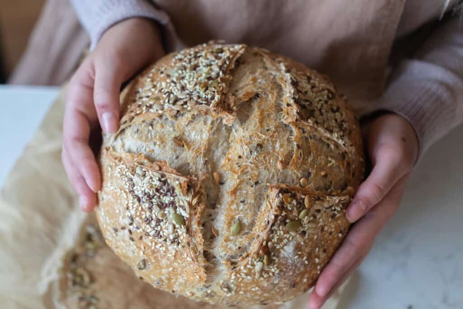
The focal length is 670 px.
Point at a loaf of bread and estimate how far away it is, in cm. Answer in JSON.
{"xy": [229, 175], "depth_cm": 51.6}
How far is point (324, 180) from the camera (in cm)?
52.2
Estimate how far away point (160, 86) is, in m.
0.542
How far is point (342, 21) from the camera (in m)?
0.596
